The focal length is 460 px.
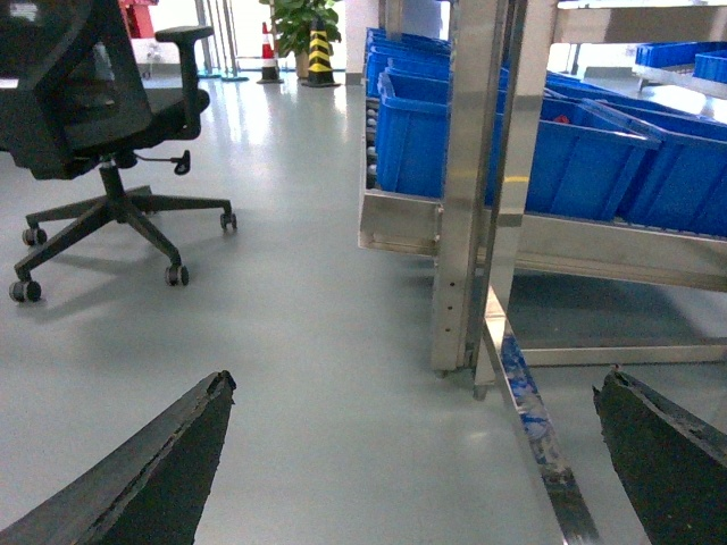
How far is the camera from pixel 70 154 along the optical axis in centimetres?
105.8

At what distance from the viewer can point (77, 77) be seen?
1.02 m

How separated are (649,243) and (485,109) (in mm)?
432

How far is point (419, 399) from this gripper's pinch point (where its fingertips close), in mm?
810

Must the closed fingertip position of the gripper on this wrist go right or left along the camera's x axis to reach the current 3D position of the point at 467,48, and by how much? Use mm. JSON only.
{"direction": "right", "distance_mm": 118}

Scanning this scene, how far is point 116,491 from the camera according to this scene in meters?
0.07

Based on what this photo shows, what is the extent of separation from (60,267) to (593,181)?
4.646 feet

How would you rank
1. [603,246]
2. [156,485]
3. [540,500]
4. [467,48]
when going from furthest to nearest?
[603,246], [467,48], [540,500], [156,485]

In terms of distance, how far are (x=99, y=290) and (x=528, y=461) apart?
1167 millimetres

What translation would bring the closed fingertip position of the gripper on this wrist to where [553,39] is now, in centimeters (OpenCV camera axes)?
(21.3, -32.2, 45.2)

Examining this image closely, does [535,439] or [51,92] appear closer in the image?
[535,439]

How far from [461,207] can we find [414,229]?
11.5 cm

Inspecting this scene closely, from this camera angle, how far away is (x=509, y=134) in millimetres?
613

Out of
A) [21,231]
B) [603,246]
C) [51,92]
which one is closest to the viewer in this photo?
[603,246]

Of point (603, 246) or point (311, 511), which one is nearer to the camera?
point (311, 511)

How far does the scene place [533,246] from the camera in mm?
830

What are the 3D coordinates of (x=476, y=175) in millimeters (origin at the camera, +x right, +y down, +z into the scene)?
(161, -166, 700)

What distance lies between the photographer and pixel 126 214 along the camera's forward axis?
4.291 ft

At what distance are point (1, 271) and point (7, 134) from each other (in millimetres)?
504

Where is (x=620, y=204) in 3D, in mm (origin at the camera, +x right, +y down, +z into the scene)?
(483, -152, 881)

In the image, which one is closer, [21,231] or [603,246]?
[603,246]

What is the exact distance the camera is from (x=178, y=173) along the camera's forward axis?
126.3 cm

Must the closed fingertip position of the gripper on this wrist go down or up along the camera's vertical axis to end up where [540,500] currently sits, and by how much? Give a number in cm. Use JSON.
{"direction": "down", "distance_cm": 21.4}

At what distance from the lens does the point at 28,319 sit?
1.11 metres

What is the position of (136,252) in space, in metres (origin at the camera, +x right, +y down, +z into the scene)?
(-0.730, -0.095, 1.408)

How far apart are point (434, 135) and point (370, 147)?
1.014 feet

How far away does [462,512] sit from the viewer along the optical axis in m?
0.69
